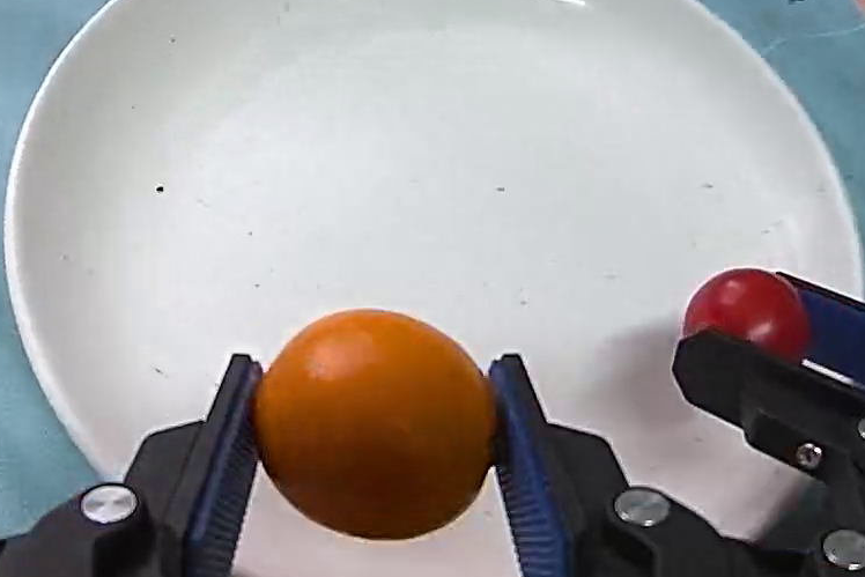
> If you listed the objects in the order a Hebrew reader scans a line, which comes last, the big orange located at column 375, row 414 or the red tomato located at column 748, row 304?
(1) the big orange
(2) the red tomato
(1) the big orange
> Nudge the big orange located at column 375, row 414 a little leftward in the picture: are the red tomato located at column 748, row 304 and the big orange located at column 375, row 414 then closer together or further apart?
(1) further apart
(2) closer together
(1) further apart
